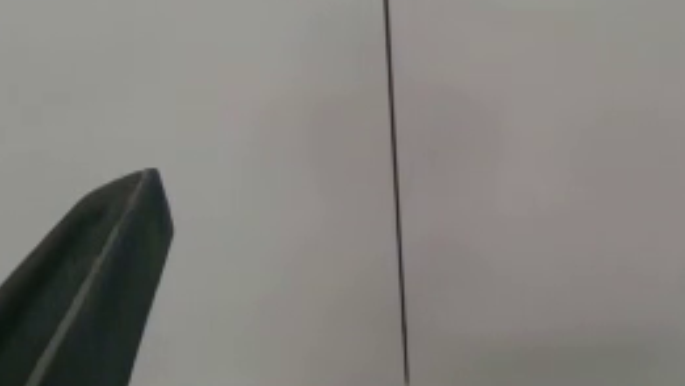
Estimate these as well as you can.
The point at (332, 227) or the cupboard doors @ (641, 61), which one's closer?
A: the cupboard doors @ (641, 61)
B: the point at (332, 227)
A
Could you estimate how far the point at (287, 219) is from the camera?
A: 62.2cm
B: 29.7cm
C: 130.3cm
A
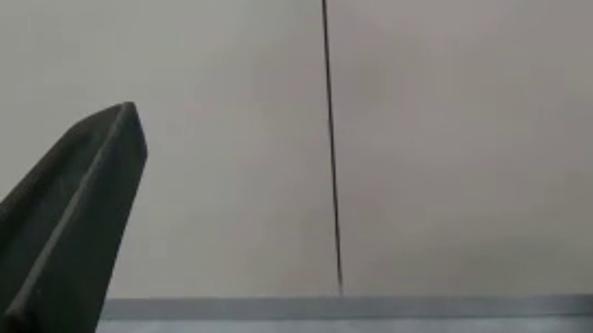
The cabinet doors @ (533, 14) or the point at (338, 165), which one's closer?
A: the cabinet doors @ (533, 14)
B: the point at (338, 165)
A
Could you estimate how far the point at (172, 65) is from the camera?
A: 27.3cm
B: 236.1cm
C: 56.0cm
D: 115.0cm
C
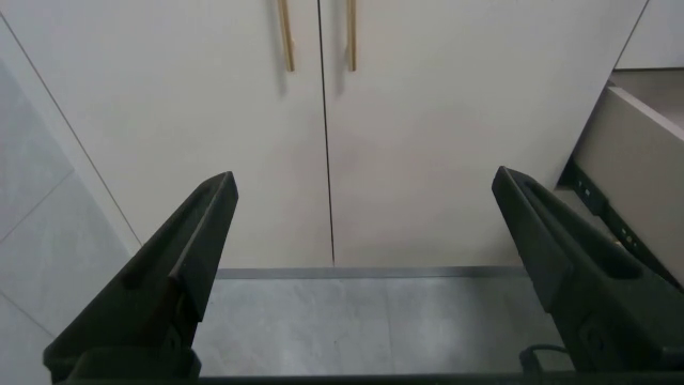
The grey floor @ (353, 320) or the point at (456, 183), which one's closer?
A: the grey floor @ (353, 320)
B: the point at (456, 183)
B
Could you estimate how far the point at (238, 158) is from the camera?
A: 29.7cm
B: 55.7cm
B
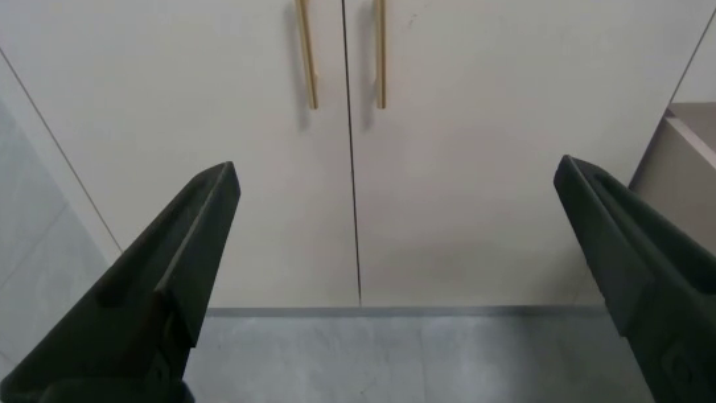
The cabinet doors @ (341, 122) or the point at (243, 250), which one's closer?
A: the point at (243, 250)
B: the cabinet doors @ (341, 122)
B
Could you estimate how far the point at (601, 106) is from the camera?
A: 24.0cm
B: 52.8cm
B
